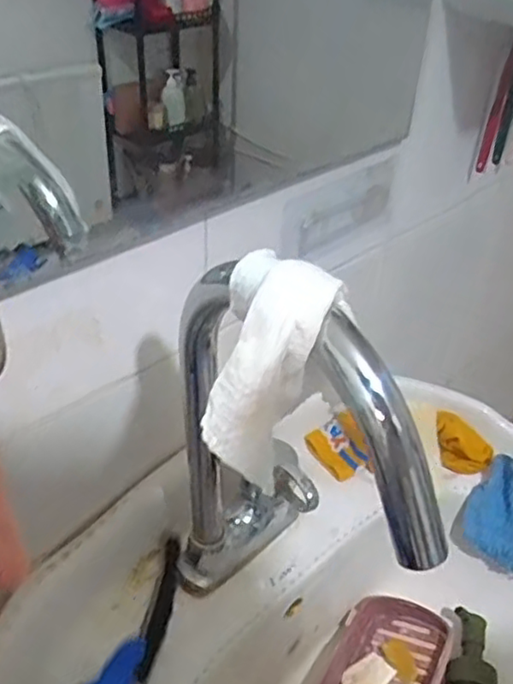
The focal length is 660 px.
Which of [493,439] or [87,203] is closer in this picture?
[493,439]

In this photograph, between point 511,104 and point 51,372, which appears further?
point 511,104

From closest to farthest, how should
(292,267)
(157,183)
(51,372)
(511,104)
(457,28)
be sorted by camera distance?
(292,267) → (51,372) → (457,28) → (511,104) → (157,183)

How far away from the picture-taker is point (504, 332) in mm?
1658

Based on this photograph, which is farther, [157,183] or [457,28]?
[157,183]

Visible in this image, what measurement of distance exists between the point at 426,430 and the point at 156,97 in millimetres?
2049

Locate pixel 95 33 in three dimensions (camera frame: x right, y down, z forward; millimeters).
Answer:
(-540, -1033, 2248)

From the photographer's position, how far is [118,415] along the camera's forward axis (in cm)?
48.8

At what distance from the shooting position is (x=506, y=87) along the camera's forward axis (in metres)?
0.684

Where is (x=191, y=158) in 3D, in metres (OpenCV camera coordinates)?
(-0.246, -0.701, 2.547)

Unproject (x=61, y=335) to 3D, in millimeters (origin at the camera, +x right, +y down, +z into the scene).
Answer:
(-124, -4, 423)

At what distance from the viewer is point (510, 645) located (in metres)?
0.601

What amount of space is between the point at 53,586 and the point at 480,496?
0.393 meters

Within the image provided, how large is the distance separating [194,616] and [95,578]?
8.4 cm

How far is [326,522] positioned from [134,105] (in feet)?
6.885

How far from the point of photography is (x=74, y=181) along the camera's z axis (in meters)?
2.409

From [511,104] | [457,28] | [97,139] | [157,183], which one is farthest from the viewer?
[157,183]

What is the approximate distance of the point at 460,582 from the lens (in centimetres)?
64.2

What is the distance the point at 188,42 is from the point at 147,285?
228.1 cm

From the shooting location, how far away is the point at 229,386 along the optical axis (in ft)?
0.921

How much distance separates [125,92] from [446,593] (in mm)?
2111

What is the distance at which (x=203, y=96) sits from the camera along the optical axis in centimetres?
260.1

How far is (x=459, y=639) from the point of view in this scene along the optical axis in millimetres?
618
